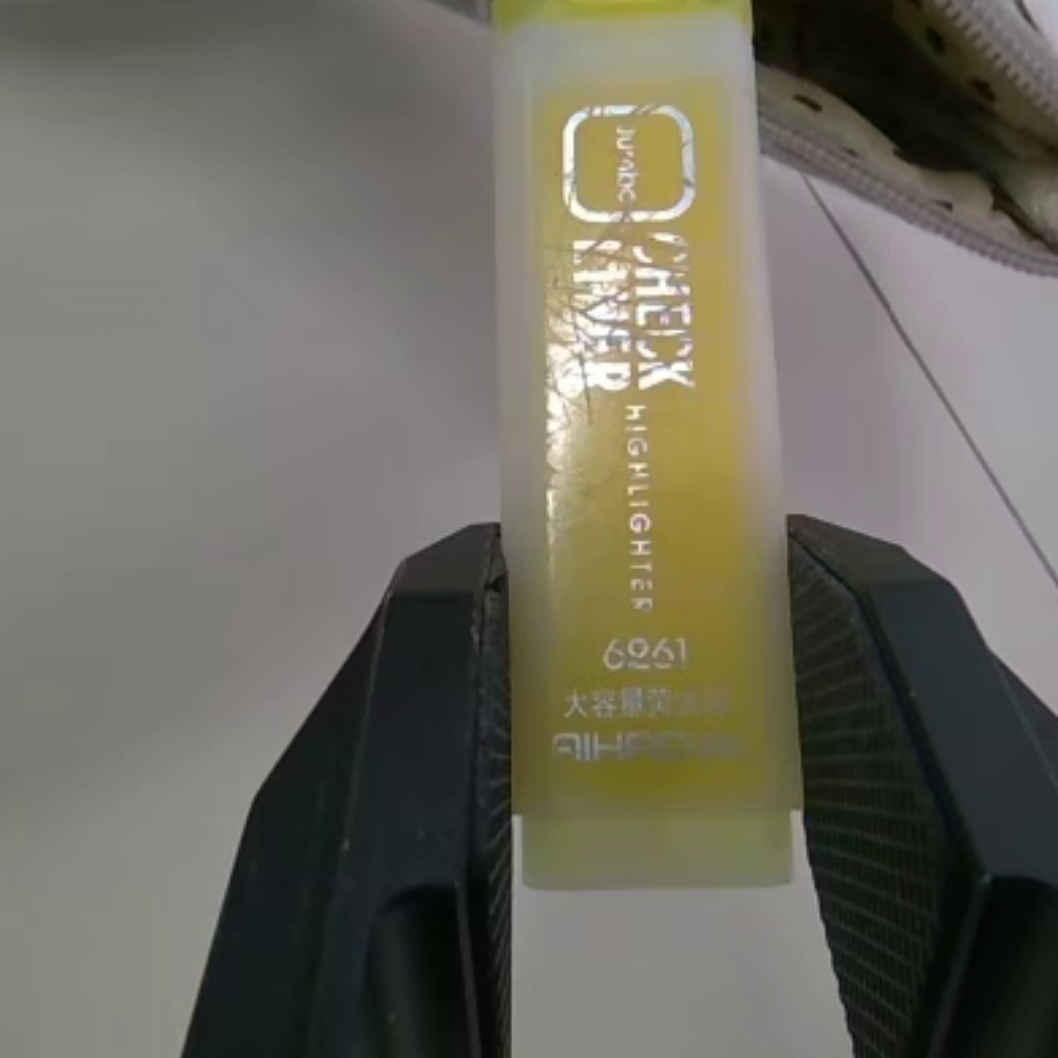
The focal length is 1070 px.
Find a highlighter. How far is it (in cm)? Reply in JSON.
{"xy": [642, 372], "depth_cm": 9.2}
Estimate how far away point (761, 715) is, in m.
0.09
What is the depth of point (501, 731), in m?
0.08
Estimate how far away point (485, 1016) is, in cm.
6.2
